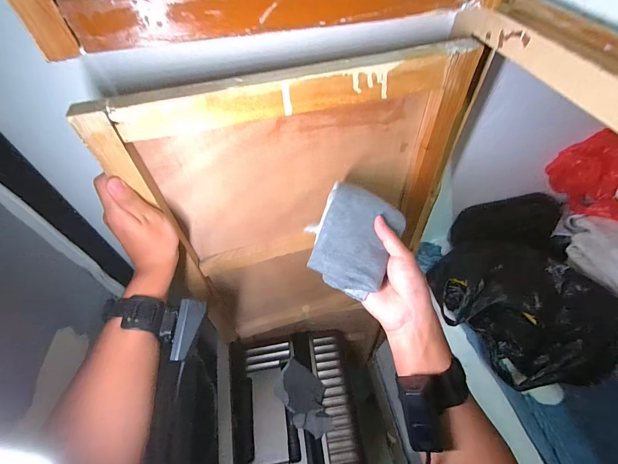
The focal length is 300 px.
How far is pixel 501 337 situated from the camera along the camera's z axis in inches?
21.14

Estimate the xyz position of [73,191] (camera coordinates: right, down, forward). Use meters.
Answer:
(-0.343, -0.059, 0.440)

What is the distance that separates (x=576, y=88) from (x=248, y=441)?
83.4 cm

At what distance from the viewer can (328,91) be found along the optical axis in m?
0.31

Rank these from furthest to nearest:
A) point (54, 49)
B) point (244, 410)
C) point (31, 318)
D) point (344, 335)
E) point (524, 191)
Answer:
point (344, 335)
point (244, 410)
point (524, 191)
point (31, 318)
point (54, 49)

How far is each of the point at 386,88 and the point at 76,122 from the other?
0.975ft

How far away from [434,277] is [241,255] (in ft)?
1.38

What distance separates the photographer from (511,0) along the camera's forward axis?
0.31m

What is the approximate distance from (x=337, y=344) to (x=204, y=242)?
55.2 centimetres

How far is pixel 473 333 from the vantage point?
611 mm

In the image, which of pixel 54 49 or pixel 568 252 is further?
pixel 568 252

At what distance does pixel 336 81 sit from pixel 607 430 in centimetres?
68.4

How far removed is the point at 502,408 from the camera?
0.56m

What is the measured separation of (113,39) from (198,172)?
14.7cm

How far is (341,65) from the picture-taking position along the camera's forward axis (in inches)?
11.81

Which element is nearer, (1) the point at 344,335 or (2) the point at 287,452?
(2) the point at 287,452

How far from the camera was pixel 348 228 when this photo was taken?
1.187 ft

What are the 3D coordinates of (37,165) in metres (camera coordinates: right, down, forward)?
(-0.356, -0.088, 0.397)

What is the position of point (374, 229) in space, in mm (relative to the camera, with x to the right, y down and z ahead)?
(79, -3, 362)

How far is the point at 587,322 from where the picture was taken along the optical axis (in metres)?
0.49

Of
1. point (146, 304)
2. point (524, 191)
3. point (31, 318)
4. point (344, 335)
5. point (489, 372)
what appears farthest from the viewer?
point (344, 335)

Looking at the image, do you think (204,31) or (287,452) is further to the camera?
(287,452)

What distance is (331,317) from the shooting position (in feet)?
2.91
